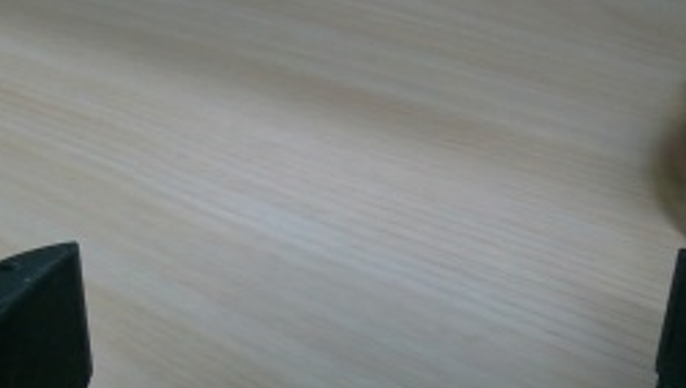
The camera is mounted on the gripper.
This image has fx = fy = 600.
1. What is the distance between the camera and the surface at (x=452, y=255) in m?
0.132 metres
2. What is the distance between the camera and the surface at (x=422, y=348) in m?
0.119 metres
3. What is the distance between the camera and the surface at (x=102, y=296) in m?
0.132 metres
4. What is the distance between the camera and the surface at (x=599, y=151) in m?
0.147 metres
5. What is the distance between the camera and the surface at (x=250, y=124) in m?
0.162 metres
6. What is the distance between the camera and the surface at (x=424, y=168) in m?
0.148 metres
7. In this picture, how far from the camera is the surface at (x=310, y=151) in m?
0.154 metres
